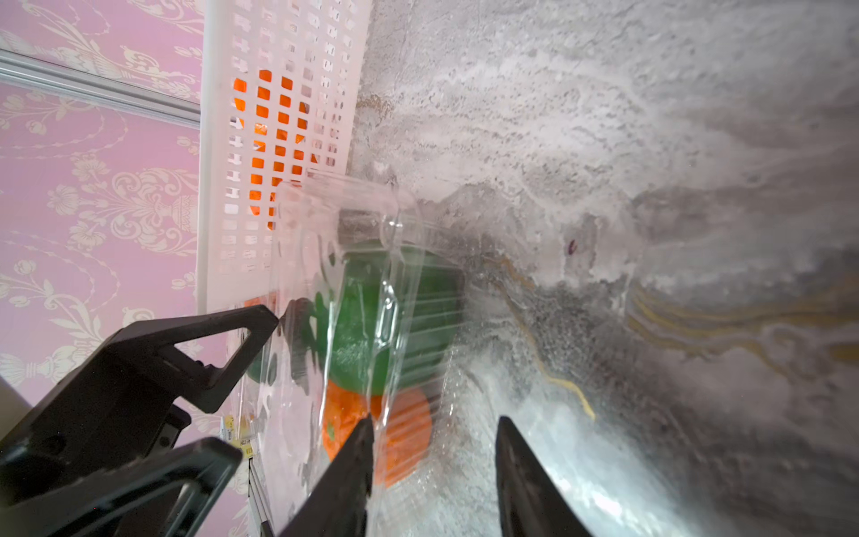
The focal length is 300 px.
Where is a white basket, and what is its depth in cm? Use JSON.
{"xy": [282, 51], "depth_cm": 19.6}
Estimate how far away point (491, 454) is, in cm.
13.8
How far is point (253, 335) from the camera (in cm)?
17.6
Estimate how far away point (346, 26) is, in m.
0.230
